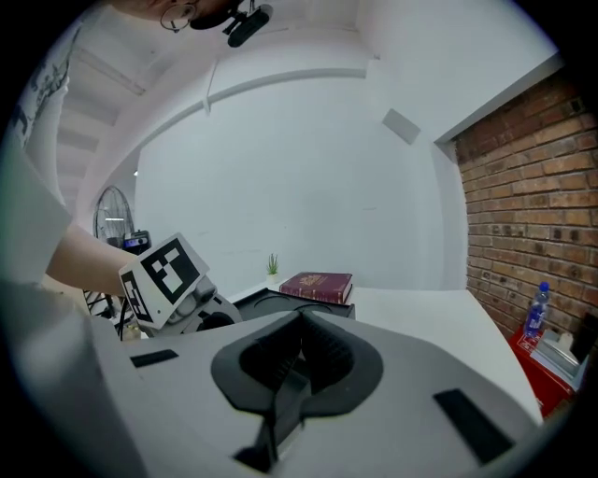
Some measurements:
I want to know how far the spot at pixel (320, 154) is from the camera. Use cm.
about 81.5 centimetres
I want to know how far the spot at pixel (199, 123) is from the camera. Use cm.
about 88.0 centimetres
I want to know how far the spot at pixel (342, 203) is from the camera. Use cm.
about 82.2 centimetres
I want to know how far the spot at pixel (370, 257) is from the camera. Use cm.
about 82.3 centimetres
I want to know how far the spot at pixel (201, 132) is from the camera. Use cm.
about 88.2 centimetres
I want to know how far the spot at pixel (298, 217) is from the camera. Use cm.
about 85.1 centimetres
